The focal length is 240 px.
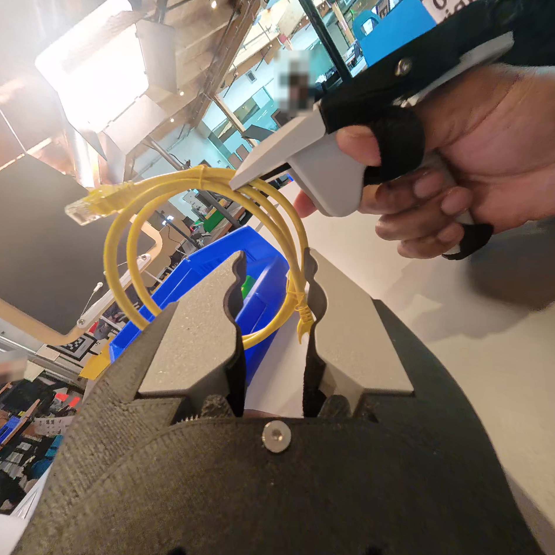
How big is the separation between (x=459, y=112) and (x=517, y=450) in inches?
6.04

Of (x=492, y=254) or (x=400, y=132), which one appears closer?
(x=400, y=132)

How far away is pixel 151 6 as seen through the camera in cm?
322.9

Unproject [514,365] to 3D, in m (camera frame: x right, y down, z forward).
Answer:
(0.122, 0.046, 0.123)

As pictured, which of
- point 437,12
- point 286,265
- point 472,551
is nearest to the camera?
point 472,551

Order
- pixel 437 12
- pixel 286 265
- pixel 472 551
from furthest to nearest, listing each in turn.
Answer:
pixel 286 265, pixel 437 12, pixel 472 551

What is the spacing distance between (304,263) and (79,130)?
615mm

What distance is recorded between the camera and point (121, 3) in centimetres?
42.8

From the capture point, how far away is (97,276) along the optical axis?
0.550m

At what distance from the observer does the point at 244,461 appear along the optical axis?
0.154 feet

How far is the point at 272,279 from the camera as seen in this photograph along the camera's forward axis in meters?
0.292

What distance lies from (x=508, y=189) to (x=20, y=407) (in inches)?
238.64

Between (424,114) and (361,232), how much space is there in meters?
0.192

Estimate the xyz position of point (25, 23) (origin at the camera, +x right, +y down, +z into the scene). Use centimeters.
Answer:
(-258.6, -260.4, 239.6)

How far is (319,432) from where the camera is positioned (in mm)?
51

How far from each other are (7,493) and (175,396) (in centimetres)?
440.3

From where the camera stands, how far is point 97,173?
4917mm

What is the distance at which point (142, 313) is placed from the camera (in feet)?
1.474

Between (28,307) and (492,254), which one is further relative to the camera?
(28,307)

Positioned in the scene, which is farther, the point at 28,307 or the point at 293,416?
the point at 28,307

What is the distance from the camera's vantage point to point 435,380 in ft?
0.215

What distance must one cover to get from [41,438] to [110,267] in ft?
15.714

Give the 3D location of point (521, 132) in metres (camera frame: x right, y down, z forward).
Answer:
(0.111, -0.066, 0.108)
